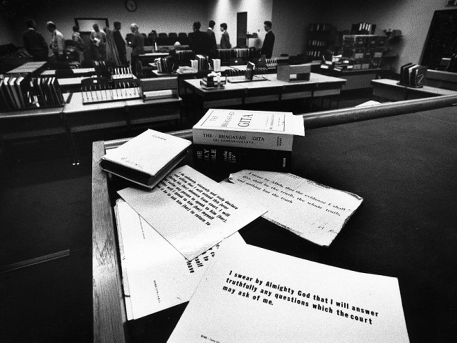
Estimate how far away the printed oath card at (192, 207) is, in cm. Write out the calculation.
Endpoints: (118, 191), (266, 211)
Physical size ≈ 36.6 cm
Size in the image = √((266 - 118)² + (211 - 191)²) = 149 px
Focal length ≈ 270 px
Depth = focal length · physical size / size in the image = 270 · 36.6 / 149 = 66.3 cm
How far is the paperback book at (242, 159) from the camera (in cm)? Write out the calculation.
Endpoints: (192, 156), (290, 162)
Physical size ≈ 30.9 cm
Size in the image = √((290 - 192)² + (162 - 156)²) = 98 px
Depth = focal length · physical size / size in the image = 270 · 30.9 / 98 = 85.1 cm
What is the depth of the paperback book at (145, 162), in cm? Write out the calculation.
Endpoints: (99, 164), (191, 143)
Physical size ≈ 27.1 cm
Size in the image = √((191 - 99)² + (164 - 143)²) = 94 px
Depth = focal length · physical size / size in the image = 270 · 27.1 / 94 = 77.8 cm
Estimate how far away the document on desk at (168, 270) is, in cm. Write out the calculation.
Endpoints: (118, 242), (244, 242)
Physical size ≈ 23.5 cm
Size in the image = 244 - 118 = 126 px
Depth = focal length · physical size / size in the image = 270 · 23.5 / 126 = 50.4 cm
